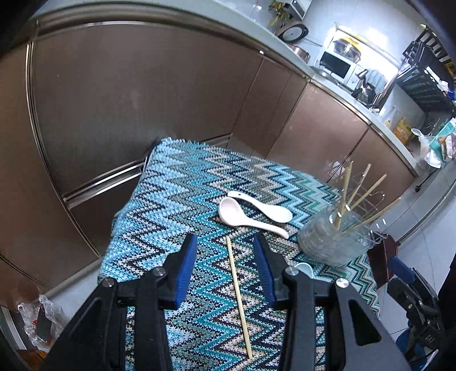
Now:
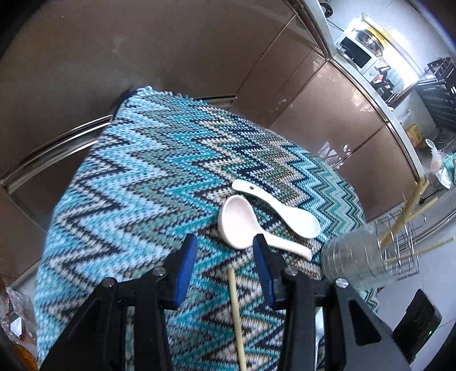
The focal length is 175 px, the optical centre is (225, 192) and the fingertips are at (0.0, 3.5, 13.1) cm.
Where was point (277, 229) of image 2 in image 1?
[259, 218]
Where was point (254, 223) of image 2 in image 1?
[241, 214]
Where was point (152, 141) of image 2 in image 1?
[177, 172]
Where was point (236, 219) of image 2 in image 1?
[229, 210]
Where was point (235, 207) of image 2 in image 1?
[227, 203]
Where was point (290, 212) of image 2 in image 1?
[268, 207]
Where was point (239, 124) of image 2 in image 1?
[231, 156]
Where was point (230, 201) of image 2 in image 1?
[223, 200]
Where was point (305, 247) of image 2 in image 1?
[283, 229]
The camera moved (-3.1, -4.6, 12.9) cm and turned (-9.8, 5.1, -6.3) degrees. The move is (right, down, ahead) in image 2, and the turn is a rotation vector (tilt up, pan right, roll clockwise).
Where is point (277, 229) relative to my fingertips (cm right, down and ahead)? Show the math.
In image 1: (259, 218)
Lens distortion: small
With the camera's turn undone = (259, 218) rotated by (9.8, -5.1, 6.3) degrees = (241, 190)
Shift in y = 190 − 229 = -39 px
Pixels from centre = 190 − 192 = -2 px
Depth = (focal length × move down − pixels from centre × move ahead) ÷ shift = (175 × (-4.6) − (-2) × 12.9) ÷ (-39) = (-805 − (-25.8)) ÷ (-39) = -779.2 ÷ (-39) = 20.0 cm
Right of the camera ≈ 6.2 cm
Down from the camera ≈ 4.4 cm
Offset = (right, down, depth) − fingertips = (6.2, 4.4, 20.0) − (0.0, 3.5, 13.1) = (6.2, 0.9, 6.9) cm
Between the fingers? no
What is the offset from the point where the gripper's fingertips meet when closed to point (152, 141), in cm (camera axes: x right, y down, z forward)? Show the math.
In image 1: (177, 172)
Lens distortion: too large to triangulate
Estimated depth ≈ 18.1 cm
Right of the camera ≈ -8.3 cm
Down from the camera ≈ -5.8 cm
Offset = (right, down, depth) − fingertips = (-8.3, -5.8, 18.1) − (0.0, 3.5, 13.1) = (-8.3, -9.3, 5.0) cm
Between the fingers? no
